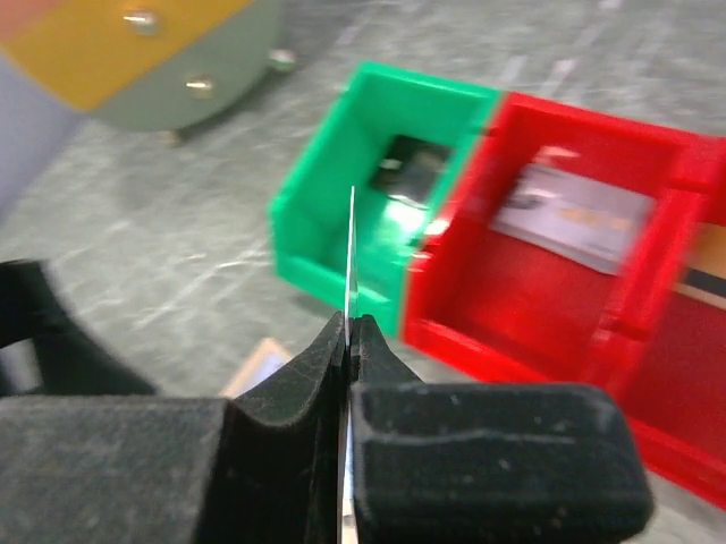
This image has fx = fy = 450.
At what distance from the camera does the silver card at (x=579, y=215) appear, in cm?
about 31.7 cm
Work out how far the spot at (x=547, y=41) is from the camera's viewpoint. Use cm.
about 39.7 cm
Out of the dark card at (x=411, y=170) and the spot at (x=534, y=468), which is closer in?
the spot at (x=534, y=468)
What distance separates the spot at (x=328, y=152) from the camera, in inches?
about 13.5 in
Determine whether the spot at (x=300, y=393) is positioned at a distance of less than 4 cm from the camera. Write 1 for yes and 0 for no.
0
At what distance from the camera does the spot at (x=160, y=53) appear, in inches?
about 15.8 in
